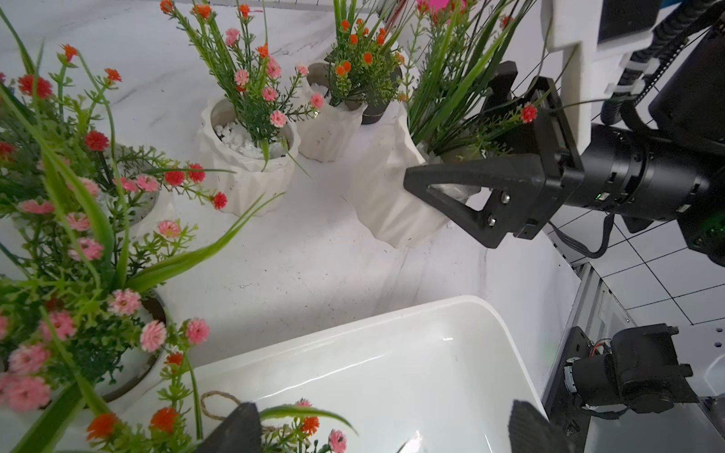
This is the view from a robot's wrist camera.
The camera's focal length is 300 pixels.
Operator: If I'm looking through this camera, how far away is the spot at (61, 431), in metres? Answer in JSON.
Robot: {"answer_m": 0.131}
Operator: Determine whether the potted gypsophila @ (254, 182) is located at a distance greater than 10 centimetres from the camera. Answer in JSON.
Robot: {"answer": true}
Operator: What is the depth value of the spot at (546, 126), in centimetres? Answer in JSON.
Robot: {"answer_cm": 18.8}
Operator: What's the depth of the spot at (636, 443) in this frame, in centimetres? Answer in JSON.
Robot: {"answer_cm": 44.4}
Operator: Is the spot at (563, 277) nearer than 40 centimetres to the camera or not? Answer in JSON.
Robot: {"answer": false}
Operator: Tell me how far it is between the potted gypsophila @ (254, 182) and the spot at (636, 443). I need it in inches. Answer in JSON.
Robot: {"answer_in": 26.1}
